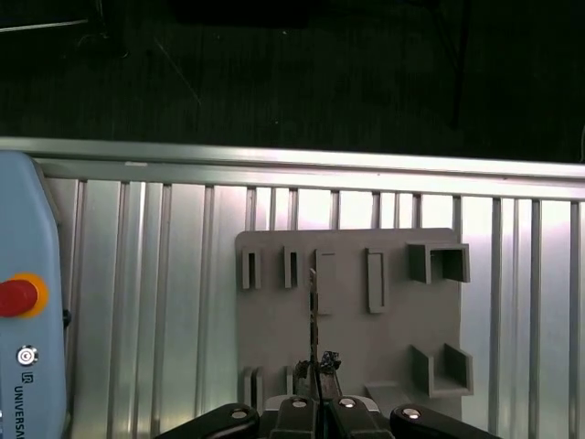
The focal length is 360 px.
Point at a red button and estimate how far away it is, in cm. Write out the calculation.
Pixel: (19, 296)
Edges: (19, 280), (19, 315)
Apparent size = 315 - 280 = 35 px
Physical size ≈ 2.7 cm
Depth = focal length × physical size / apparent size = 360 × 2.7 / 35 = 27.8 cm
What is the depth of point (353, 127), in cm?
115.7
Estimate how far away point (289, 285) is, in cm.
31.0
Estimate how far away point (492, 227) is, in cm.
34.9
